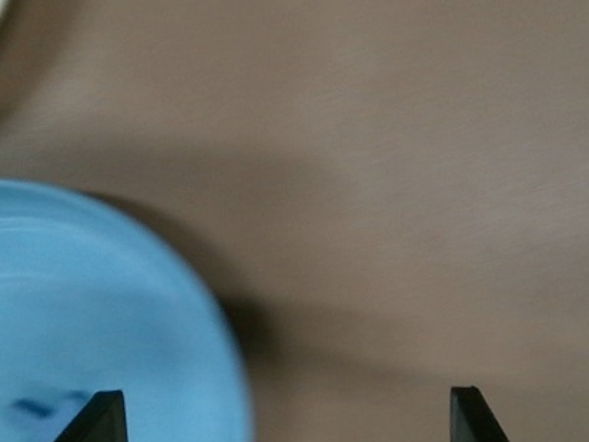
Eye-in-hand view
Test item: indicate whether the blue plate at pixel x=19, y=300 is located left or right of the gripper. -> The blue plate at pixel x=19, y=300? left.
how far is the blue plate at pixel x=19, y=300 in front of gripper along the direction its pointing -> Still 7.0 centimeters.
